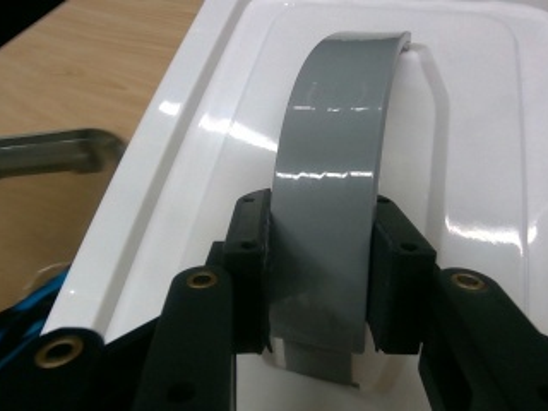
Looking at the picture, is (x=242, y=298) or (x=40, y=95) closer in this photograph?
(x=242, y=298)

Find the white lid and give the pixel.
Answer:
(502,112)

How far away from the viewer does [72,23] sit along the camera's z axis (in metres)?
0.53

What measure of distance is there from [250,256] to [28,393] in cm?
4.0

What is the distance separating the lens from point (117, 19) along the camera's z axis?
522 millimetres

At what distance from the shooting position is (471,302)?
2.55 inches

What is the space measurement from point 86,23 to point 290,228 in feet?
1.88

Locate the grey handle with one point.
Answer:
(333, 197)

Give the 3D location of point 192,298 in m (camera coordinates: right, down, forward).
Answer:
(-0.014, 0.016, 0.065)

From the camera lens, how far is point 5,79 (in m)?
0.47

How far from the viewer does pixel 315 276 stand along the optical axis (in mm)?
93

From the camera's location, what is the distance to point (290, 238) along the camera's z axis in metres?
0.10

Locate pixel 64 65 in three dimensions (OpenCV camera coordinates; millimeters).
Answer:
(-269, -179, 474)

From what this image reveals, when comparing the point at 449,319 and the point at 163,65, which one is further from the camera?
the point at 163,65

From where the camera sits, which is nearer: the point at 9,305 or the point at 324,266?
the point at 324,266

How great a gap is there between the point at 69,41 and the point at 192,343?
1.891ft

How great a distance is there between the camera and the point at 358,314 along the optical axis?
0.09m

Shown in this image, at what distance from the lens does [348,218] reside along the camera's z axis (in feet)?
0.30

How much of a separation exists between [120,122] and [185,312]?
0.39m
